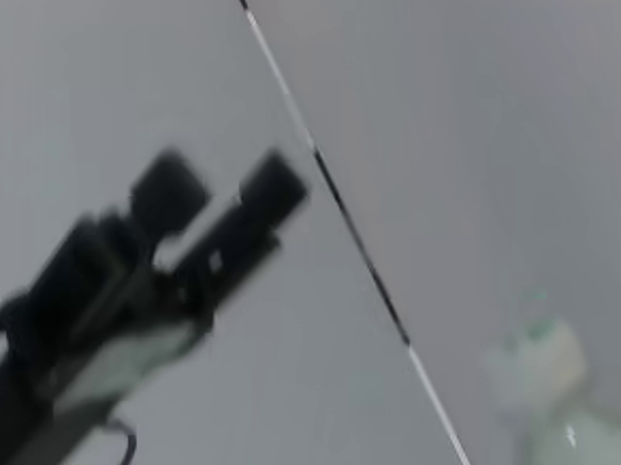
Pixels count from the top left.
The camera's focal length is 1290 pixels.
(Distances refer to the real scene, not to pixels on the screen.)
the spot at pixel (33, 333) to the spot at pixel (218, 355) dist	0.555 metres
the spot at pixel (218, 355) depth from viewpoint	0.962 metres
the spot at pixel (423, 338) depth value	1.009 metres
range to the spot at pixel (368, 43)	0.892 metres
